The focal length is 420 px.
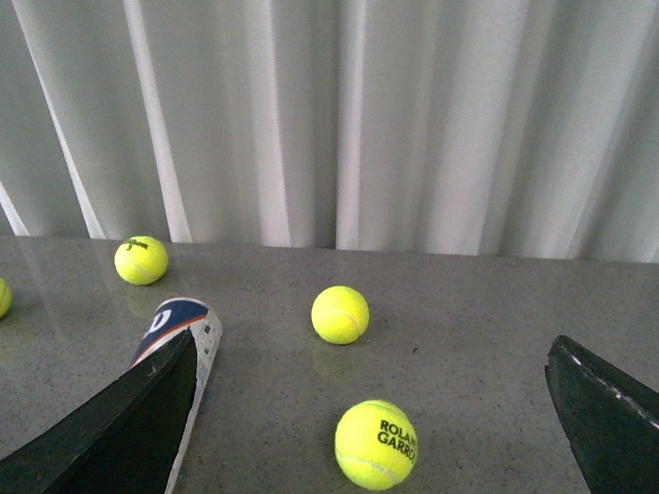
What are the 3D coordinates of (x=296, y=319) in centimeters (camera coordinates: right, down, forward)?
(-3.8, 8.6, 49.5)

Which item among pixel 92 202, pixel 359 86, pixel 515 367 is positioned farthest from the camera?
pixel 92 202

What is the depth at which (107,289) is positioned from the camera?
1.812ft

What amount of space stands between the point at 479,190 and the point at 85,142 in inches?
23.54

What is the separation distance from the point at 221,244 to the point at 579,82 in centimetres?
54.5

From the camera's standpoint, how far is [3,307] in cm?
49.4

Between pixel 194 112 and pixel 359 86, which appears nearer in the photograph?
pixel 359 86

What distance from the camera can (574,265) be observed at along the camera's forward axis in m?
0.59

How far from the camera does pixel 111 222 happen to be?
693 millimetres

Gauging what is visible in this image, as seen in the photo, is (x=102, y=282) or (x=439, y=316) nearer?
(x=439, y=316)

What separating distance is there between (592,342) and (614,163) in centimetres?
30.4

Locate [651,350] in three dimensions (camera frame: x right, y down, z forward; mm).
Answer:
(365, 118, 471)

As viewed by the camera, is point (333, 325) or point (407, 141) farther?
point (407, 141)

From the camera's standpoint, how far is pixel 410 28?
53.7cm

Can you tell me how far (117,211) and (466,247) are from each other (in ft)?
1.87

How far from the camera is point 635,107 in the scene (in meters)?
0.57

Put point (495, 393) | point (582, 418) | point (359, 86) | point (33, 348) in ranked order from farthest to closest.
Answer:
point (359, 86) → point (33, 348) → point (495, 393) → point (582, 418)

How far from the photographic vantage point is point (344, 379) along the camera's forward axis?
0.42m

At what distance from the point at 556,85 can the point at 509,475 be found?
1.651 feet

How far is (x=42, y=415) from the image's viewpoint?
393 mm

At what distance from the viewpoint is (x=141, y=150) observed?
0.67 metres

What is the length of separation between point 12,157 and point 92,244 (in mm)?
190

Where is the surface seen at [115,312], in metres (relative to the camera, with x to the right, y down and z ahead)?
(-0.262, 0.080, 0.511)
